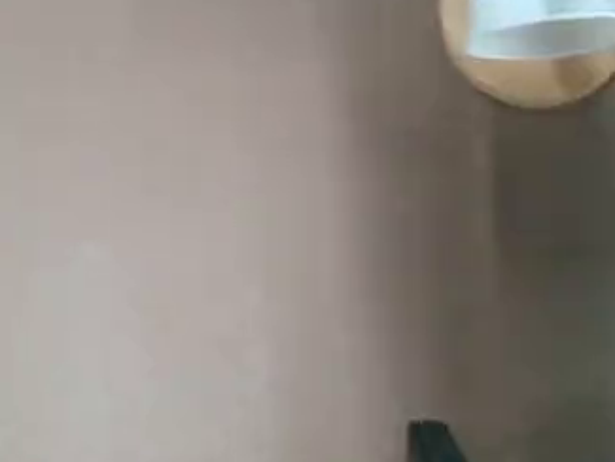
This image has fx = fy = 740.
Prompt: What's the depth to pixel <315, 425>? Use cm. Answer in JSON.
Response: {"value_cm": 61.0}

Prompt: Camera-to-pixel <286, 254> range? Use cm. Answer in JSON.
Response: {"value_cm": 59.6}

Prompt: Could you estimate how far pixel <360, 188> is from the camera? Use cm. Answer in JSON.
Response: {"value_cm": 59.6}

